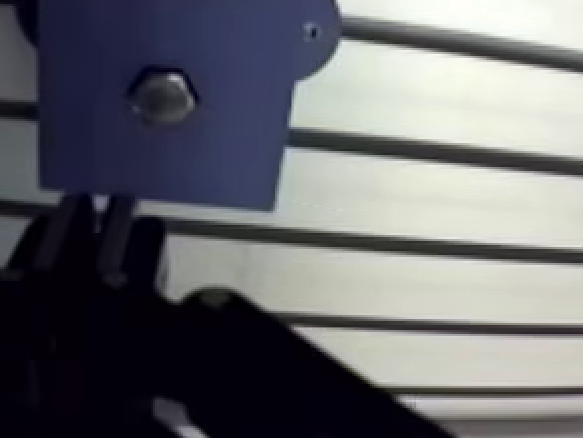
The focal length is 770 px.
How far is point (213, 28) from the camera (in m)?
0.208
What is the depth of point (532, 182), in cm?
32.0
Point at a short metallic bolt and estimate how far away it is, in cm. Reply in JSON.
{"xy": [160, 92], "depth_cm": 21.6}
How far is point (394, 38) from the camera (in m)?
0.289
